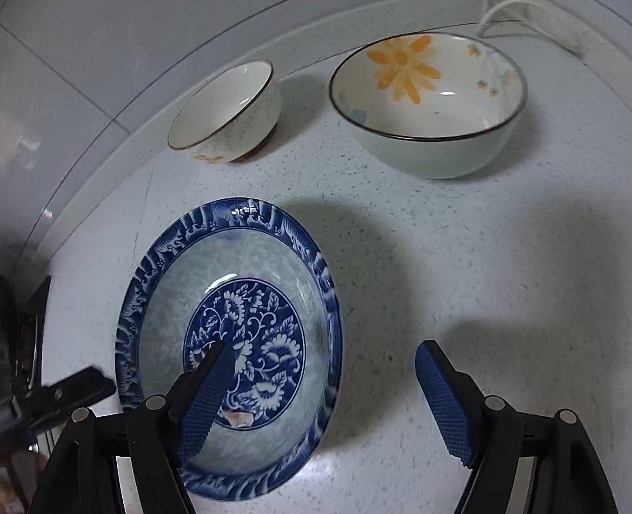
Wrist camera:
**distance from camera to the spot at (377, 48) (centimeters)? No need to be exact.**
~17 cm

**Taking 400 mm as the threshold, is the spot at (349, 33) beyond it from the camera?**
no

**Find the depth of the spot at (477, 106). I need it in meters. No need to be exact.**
~0.18 m

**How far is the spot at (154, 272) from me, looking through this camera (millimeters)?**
~194 mm

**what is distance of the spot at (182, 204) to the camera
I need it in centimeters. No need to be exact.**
~29 cm

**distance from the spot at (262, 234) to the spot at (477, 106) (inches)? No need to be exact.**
~8 in

